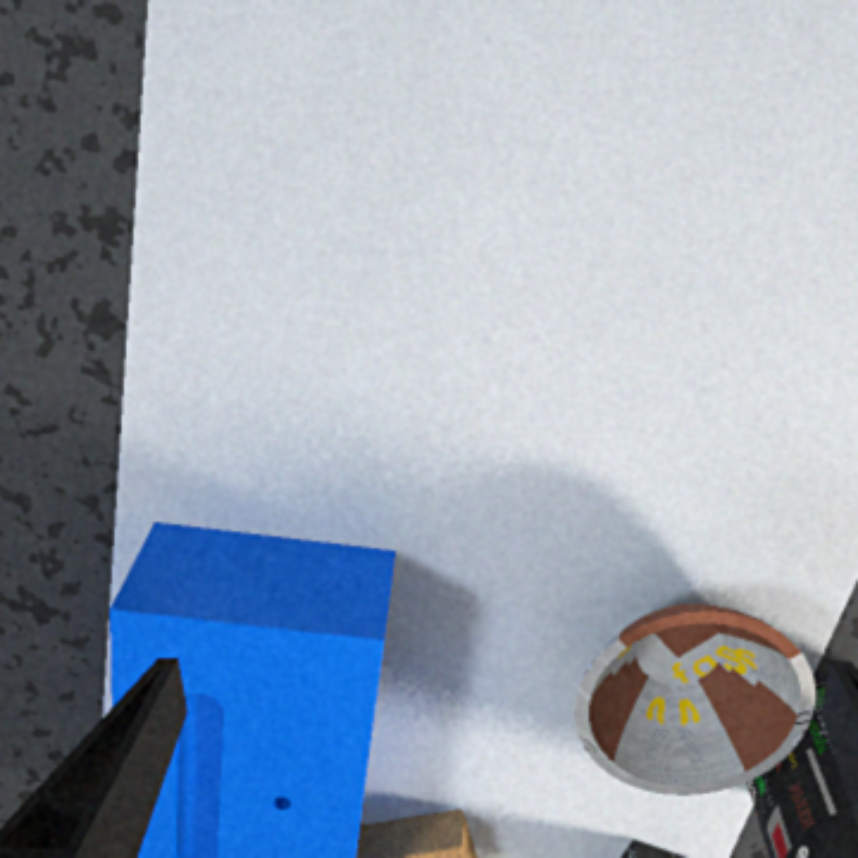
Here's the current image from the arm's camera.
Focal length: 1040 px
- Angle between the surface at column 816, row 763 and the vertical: 0 degrees
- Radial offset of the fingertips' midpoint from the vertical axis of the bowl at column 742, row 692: 0.169 m
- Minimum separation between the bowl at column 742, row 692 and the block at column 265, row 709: 0.070 m
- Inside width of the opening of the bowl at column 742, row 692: 0.076 m
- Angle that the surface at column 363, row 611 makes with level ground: 90 degrees
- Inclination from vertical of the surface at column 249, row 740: 90 degrees
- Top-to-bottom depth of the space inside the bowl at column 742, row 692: 0.032 m
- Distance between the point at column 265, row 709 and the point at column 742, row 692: 0.178 m
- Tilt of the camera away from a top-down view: 28 degrees
